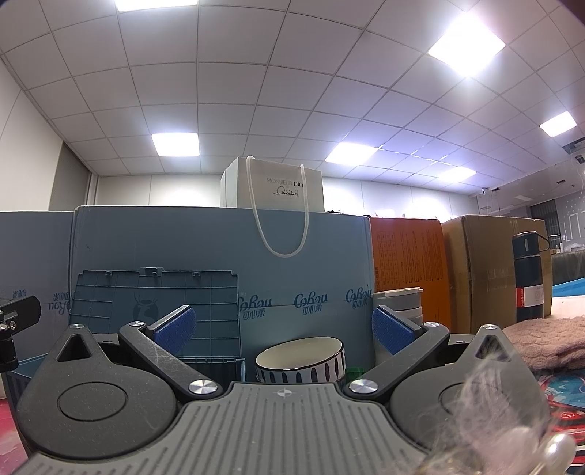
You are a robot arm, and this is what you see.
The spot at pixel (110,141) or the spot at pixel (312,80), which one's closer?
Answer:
The spot at pixel (312,80)
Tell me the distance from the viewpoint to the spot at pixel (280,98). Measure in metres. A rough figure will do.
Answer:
2.4 m
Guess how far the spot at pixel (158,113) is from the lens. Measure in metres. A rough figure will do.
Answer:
2.4 m
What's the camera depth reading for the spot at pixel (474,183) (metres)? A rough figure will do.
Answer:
4.5 m
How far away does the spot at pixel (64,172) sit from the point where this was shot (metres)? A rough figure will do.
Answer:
2.7 m
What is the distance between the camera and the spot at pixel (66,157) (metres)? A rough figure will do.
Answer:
2.7 m
